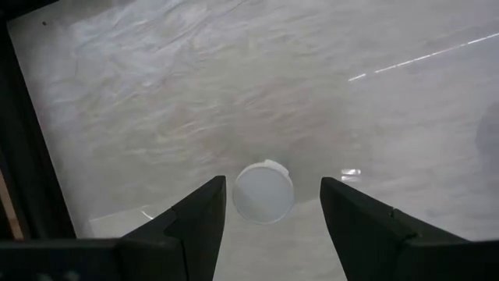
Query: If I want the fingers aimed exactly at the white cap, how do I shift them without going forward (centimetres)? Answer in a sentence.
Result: I'd say 0.5 centimeters left and 0.0 centimeters down.
